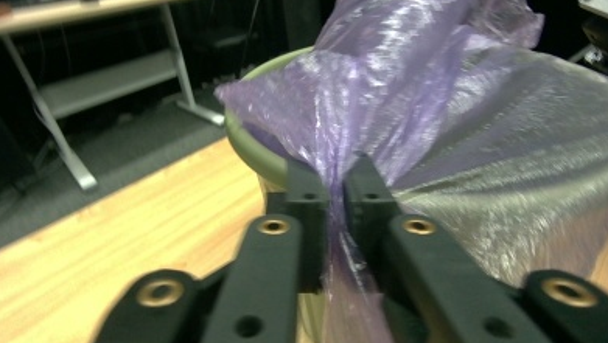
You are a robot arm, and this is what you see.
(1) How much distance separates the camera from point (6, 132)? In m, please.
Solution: approx. 1.31 metres
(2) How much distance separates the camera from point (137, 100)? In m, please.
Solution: approx. 2.10 metres
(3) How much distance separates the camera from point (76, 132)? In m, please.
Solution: approx. 1.88 metres
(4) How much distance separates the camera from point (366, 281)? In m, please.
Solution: approx. 0.08 metres
